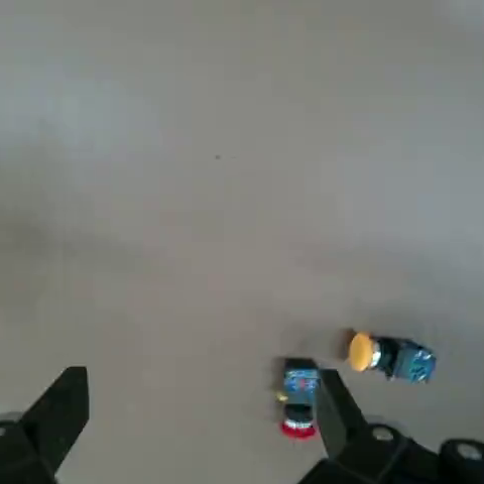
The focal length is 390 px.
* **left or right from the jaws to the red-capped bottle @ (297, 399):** right
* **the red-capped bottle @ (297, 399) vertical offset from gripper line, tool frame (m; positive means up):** -0.14
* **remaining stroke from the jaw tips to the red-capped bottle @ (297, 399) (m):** 0.24
